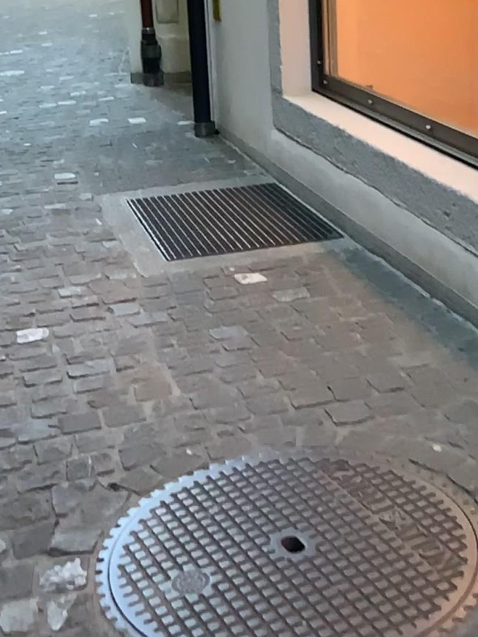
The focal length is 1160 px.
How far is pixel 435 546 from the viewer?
2.17 m

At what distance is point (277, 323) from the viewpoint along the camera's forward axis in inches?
129

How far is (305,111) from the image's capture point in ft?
14.5

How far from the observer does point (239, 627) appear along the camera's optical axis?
6.53 ft

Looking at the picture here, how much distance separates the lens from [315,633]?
196 centimetres

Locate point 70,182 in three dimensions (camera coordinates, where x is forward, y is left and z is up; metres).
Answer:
(4.91, 0.71, 0.58)

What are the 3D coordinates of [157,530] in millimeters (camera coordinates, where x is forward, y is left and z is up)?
(2299, 156, -409)

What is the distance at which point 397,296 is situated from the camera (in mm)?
3462

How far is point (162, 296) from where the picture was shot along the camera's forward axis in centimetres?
356

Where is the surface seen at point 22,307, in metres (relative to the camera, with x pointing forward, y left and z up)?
(3.54, 0.65, 0.04)

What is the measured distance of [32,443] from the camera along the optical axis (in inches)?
106

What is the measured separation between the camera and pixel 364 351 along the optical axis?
3066mm
